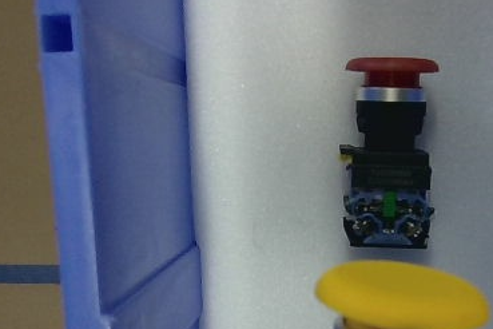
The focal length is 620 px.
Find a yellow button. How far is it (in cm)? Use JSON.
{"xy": [424, 306], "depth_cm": 14.5}
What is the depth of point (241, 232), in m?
0.284
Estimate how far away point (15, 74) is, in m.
0.304
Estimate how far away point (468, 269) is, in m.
0.285
